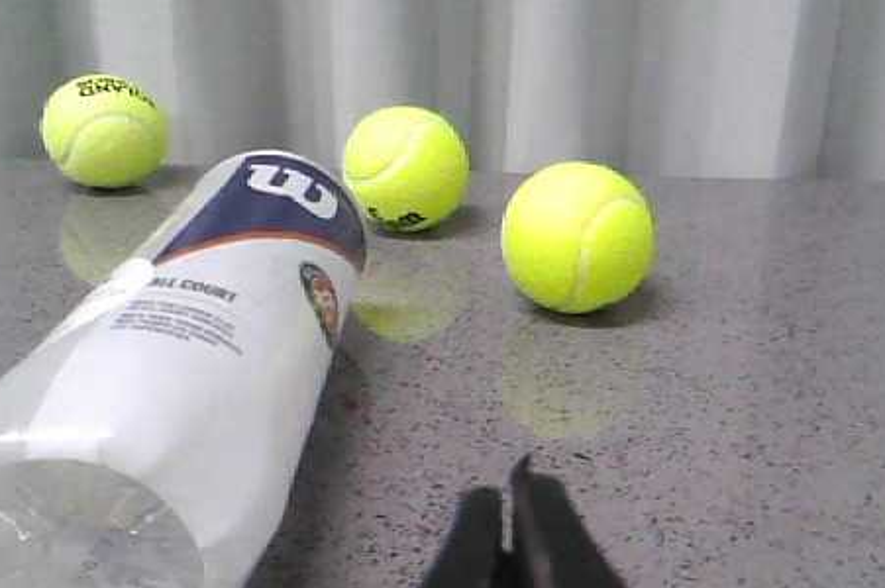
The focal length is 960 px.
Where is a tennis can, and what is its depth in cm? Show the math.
Pixel: (171, 400)
Opposite edges: (41, 341), (288, 489)
Apparent size = sqrt((288 - 41)^2 + (489 - 341)^2) = 288 px
Actual size ≈ 6.9 cm
Depth = focal length * actual size / apparent size = 960 * 6.9 / 288 = 23.0 cm
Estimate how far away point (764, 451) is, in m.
0.328
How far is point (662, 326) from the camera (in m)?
0.423
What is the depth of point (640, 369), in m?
0.383
